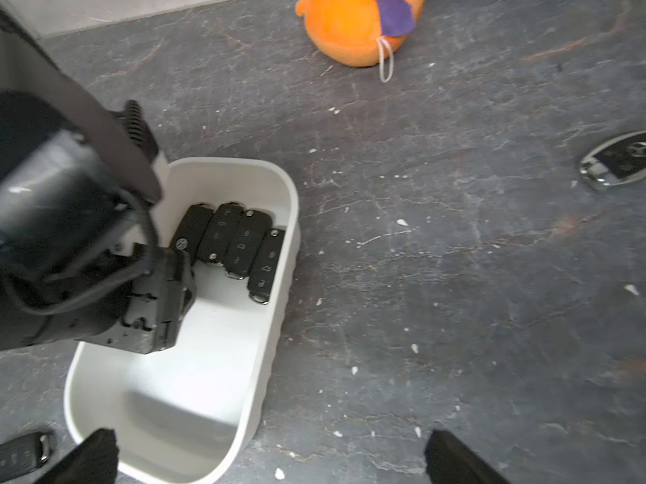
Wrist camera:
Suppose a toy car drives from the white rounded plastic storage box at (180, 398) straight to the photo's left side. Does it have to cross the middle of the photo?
no
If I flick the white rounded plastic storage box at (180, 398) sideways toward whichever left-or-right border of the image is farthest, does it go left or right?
right
